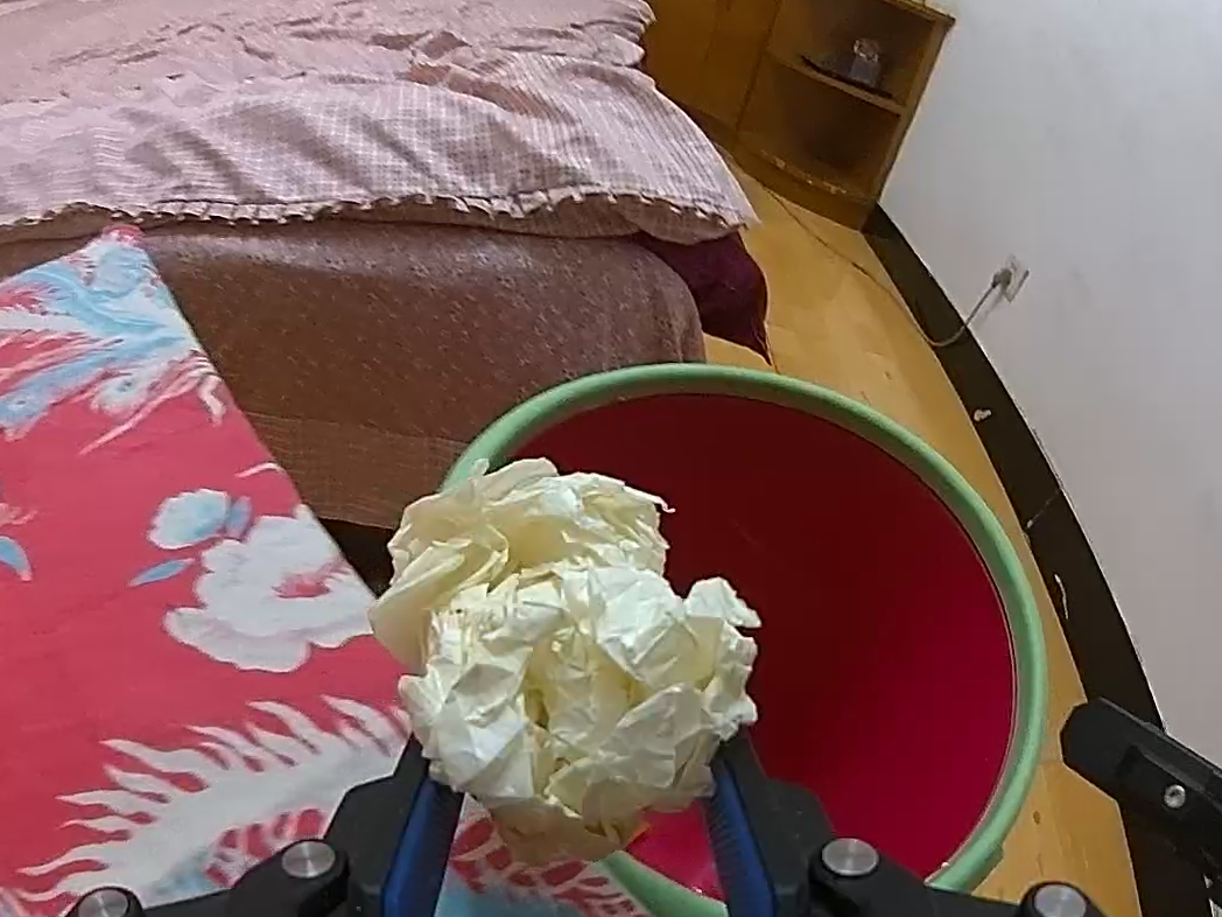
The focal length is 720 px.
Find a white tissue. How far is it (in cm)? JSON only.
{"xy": [575, 692], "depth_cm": 9.4}
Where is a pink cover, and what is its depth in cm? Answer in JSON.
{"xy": [141, 97], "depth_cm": 55.9}
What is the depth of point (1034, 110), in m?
1.187
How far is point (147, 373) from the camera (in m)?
0.227
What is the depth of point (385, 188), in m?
0.515
